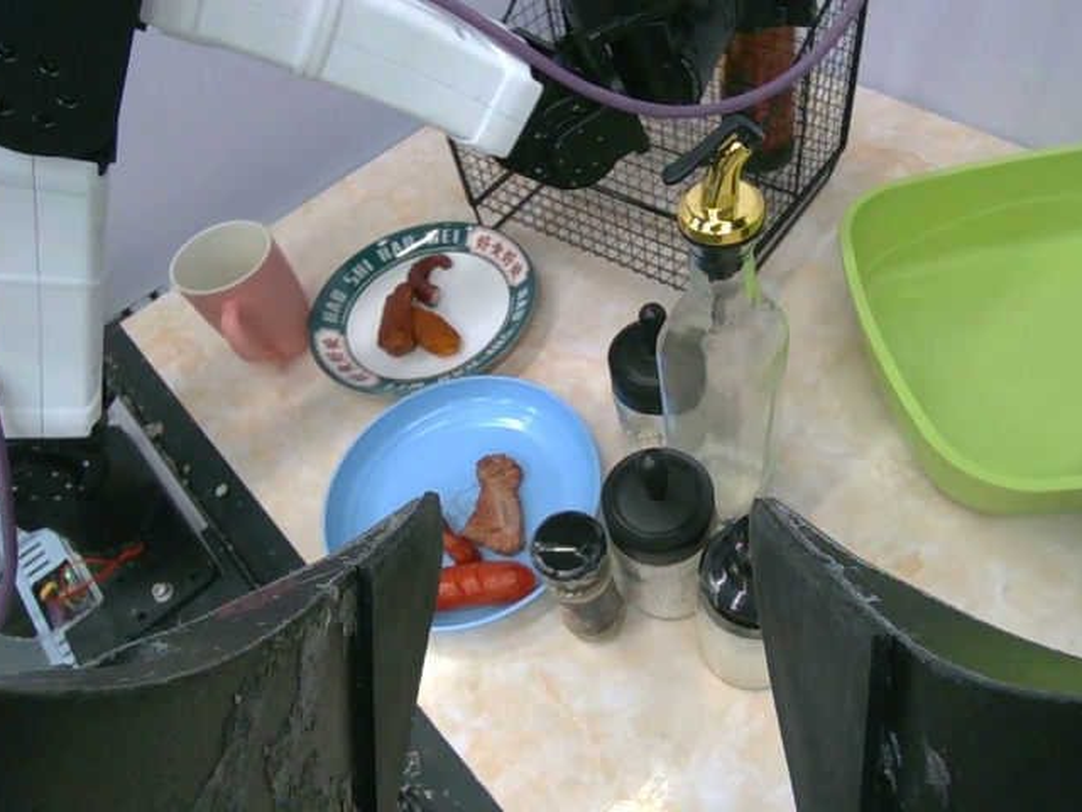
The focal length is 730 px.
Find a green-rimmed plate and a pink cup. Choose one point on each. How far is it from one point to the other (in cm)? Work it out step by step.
Green-rimmed plate: pixel (486, 286), depth ~ 64.9 cm
Pink cup: pixel (232, 278), depth ~ 60.2 cm
Difference in the image plane ~ 20.3 cm
Depth difference = 64.9 - 60.2 = 4.7 cm
Distance = sqrt(difference in the image plane**2 + depth difference**2) = sqrt(20.3**2 + 4.7**2) = 20.8 cm
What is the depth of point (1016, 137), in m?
0.684
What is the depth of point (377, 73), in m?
0.355
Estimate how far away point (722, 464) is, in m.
0.411
